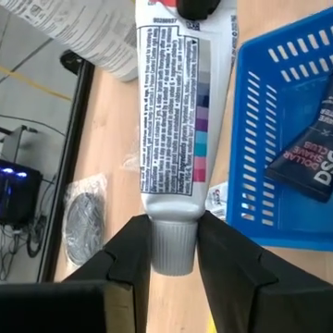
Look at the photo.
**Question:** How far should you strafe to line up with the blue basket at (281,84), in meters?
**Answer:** I'd say 0.104 meters to the right.

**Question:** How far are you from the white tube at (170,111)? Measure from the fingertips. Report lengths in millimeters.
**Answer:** Around 40 millimeters, I'd say.

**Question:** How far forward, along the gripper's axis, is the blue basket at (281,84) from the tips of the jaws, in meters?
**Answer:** That'd be 0.163 meters.

